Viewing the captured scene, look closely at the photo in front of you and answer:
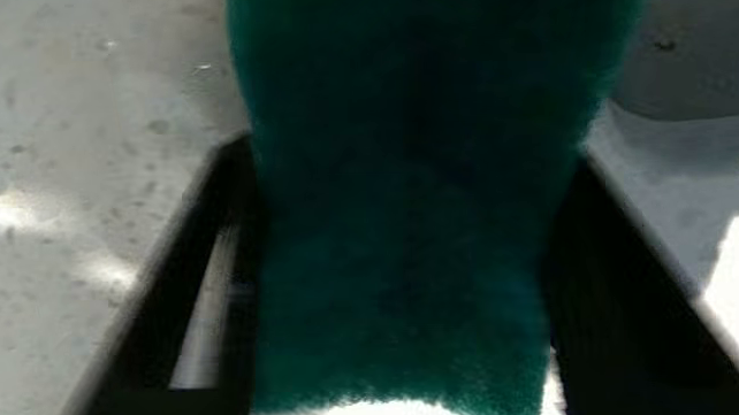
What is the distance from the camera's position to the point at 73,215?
5.45 inches

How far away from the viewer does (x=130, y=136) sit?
128 millimetres

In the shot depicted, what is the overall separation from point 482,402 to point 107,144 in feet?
0.251

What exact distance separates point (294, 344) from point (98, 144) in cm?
5.1

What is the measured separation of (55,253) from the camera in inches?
5.67

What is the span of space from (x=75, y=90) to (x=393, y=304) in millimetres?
65

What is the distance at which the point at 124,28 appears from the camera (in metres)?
0.116

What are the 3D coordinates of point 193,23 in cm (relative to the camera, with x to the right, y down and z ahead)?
(-2.8, -2.9, 11.5)

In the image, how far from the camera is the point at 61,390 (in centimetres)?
16.7

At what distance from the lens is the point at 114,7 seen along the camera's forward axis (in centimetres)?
11.5

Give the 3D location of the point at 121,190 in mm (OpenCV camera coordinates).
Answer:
(-45, -3, 134)

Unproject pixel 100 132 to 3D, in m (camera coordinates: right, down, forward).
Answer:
(-0.047, -0.013, 0.127)

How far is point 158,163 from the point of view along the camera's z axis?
0.130 metres

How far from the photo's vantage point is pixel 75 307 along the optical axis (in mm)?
152

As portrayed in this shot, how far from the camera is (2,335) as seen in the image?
0.520 feet
